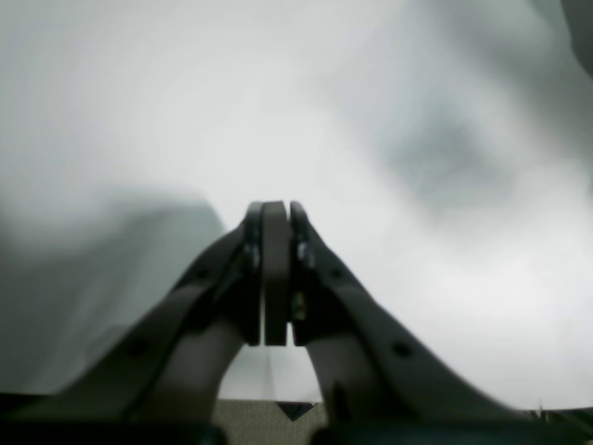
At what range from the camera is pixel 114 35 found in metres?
0.163

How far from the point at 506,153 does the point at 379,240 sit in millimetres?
69

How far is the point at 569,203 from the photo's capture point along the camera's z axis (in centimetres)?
15.8

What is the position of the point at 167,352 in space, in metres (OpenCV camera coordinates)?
(-0.024, 0.024, 0.060)

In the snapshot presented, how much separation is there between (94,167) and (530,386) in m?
0.229

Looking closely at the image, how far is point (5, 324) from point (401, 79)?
23.1 cm

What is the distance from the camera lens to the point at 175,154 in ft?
0.529

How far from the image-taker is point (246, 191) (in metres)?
0.159

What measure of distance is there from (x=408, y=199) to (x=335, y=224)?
3.5cm

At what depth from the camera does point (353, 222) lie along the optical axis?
15.9 centimetres

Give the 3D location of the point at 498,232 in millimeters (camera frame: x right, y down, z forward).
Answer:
(91, 5, 158)

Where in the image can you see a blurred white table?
(425,259)

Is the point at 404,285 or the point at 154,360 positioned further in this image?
the point at 404,285

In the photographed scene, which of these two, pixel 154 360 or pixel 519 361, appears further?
pixel 519 361

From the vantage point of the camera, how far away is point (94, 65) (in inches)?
6.38

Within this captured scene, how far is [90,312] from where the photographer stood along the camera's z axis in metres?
0.160

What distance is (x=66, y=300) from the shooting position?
0.526 feet

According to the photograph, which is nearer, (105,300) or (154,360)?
(154,360)
